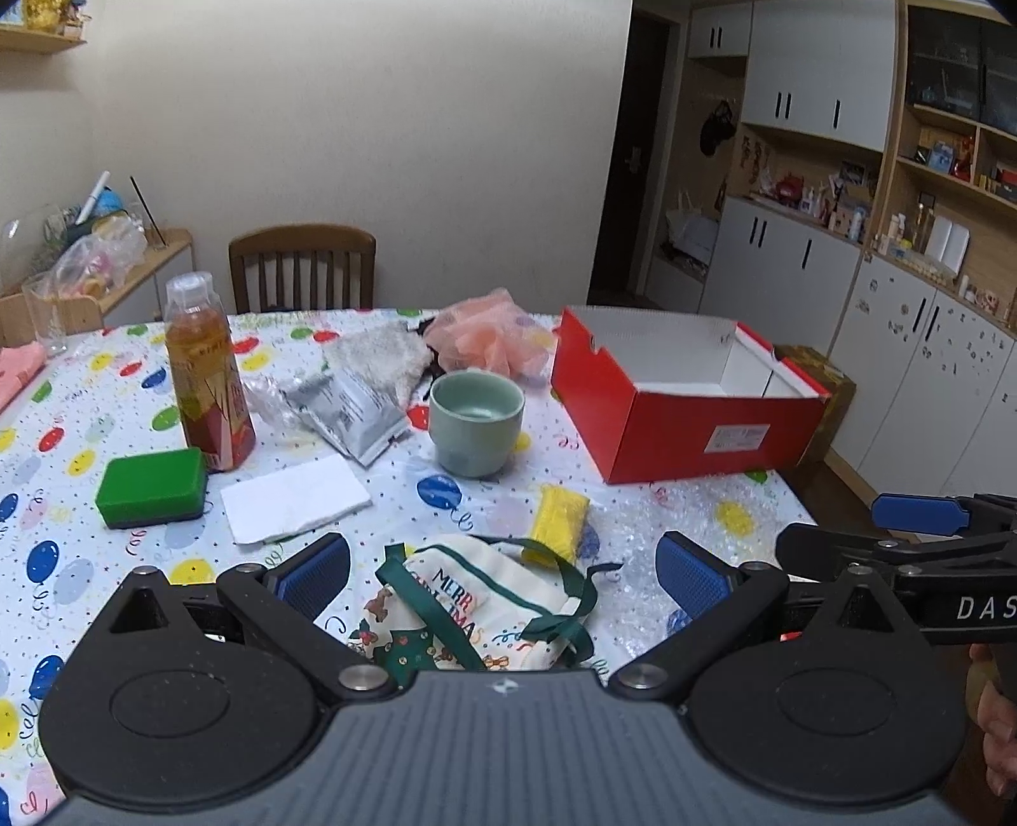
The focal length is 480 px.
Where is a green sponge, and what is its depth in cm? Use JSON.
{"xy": [153, 488], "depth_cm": 33.3}
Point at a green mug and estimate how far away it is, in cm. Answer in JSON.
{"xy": [475, 426], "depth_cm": 40.2}
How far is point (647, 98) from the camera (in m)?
2.562
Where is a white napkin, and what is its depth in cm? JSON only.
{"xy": [294, 500], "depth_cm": 38.9}
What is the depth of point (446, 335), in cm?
55.0
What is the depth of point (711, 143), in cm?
260.9
